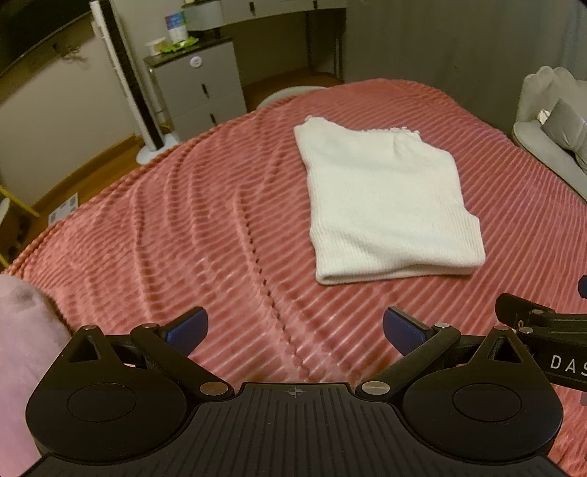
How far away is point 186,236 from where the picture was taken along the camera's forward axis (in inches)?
13.12

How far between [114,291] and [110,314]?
3.1 cm

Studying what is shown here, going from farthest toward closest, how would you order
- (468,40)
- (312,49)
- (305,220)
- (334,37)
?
1. (312,49)
2. (334,37)
3. (468,40)
4. (305,220)

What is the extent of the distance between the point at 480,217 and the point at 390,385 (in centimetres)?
35.9

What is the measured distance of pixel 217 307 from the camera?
27.9 cm

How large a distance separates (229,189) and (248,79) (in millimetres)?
1547

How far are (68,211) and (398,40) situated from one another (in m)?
2.028

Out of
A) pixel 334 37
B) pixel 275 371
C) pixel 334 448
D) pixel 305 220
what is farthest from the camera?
pixel 334 37

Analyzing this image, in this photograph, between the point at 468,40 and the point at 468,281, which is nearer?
the point at 468,281

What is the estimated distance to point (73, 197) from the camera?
123.6cm

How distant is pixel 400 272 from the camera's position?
10.87 inches

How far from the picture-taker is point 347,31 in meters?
1.247

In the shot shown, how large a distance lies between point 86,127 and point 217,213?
1.528 meters

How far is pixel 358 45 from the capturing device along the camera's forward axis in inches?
49.69

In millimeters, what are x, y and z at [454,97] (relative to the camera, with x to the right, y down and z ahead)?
(769, -693, 1020)

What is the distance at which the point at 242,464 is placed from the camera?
0.125ft

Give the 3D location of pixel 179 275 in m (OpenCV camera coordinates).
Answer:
(-0.133, 0.040, 0.297)

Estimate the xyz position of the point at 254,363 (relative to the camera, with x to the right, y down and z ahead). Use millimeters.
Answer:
(-40, 120, 248)

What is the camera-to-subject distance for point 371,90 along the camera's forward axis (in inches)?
21.01

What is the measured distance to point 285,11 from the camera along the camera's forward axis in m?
1.001

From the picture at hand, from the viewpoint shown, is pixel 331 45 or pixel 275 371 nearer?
pixel 275 371

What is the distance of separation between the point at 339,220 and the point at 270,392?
0.235m

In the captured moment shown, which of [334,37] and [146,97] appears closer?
[146,97]
